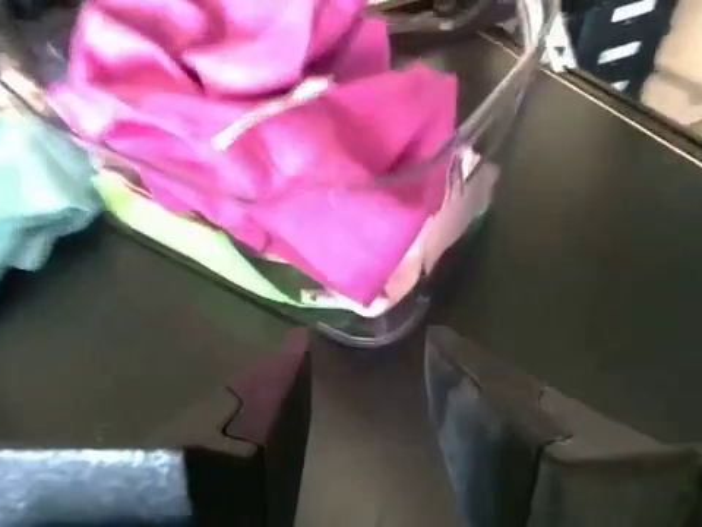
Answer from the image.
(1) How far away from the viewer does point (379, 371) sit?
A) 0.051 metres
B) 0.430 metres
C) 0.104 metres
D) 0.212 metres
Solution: D) 0.212 metres
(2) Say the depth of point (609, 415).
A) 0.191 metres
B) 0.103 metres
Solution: A) 0.191 metres
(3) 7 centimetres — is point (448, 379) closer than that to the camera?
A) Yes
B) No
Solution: B) No
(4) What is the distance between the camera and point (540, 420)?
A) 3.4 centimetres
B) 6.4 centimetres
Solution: B) 6.4 centimetres
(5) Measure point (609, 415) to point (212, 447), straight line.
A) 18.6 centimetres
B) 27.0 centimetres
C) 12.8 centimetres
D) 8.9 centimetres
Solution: A) 18.6 centimetres
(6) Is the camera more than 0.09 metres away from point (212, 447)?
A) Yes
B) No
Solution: B) No
